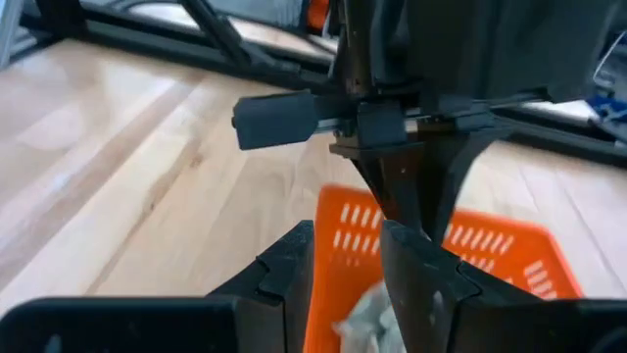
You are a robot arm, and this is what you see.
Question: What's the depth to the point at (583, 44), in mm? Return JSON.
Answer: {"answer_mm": 98}

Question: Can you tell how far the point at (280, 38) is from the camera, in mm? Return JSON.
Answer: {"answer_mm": 484}

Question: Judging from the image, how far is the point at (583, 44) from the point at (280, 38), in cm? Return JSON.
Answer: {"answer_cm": 44.4}

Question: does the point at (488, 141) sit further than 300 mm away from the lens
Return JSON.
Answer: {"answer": false}

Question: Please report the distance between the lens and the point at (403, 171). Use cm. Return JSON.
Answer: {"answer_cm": 15.5}

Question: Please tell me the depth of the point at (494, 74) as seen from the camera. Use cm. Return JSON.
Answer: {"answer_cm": 10.1}

